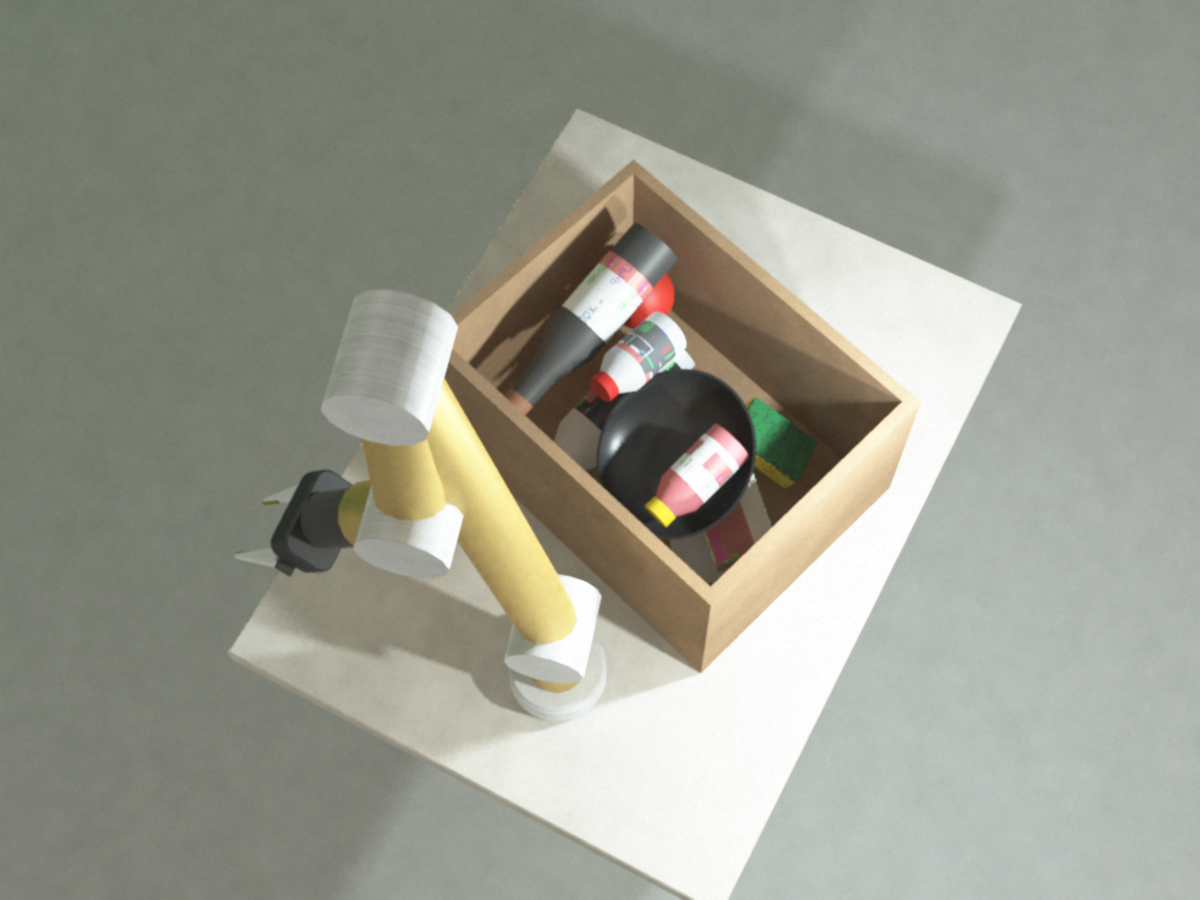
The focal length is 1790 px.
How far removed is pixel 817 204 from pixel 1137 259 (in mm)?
553

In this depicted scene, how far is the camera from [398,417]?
123.7 centimetres

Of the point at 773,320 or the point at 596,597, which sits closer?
the point at 596,597

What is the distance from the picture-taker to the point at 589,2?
3.287 m

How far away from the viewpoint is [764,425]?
6.305 ft

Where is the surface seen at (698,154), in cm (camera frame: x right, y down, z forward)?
(17.4, -52.1, 315.0)

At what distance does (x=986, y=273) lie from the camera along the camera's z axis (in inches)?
119.98

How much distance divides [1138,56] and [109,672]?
6.829 feet

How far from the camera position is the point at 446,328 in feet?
4.140

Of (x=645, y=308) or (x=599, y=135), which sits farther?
(x=599, y=135)

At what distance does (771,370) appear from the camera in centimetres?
195.3

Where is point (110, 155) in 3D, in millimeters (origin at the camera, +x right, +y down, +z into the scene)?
(-866, -521, 3161)

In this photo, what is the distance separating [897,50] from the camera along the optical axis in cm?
323.7

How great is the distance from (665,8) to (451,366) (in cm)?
168.1

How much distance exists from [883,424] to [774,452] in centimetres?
19.0

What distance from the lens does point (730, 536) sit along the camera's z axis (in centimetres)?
184.7

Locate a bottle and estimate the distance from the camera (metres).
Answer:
[594,312], 1.825 metres

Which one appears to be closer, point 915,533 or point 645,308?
point 645,308
